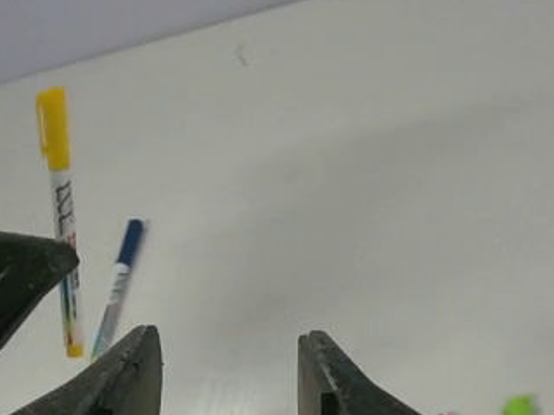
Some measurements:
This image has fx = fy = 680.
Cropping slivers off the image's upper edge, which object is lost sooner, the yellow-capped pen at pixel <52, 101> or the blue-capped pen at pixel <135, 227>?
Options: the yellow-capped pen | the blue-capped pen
the yellow-capped pen
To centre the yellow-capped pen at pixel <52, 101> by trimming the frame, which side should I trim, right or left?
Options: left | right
right
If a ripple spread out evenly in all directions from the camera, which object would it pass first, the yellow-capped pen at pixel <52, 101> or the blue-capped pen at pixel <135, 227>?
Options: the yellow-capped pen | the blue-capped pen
the yellow-capped pen
